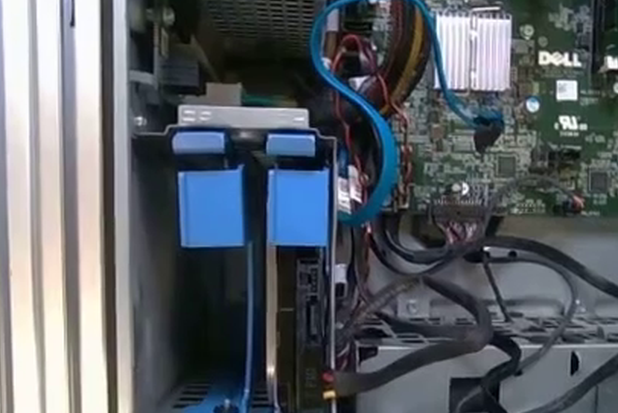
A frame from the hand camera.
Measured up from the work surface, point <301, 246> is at 5.5 inches.
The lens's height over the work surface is 14.0 inches.
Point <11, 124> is 0.0 inches above the work surface.
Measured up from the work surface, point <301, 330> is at 5.4 inches.
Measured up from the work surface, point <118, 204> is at 6.2 inches.
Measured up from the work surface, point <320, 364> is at 5.5 inches.
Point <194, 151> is 5.9 inches above the work surface.
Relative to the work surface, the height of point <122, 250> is 6.2 inches.
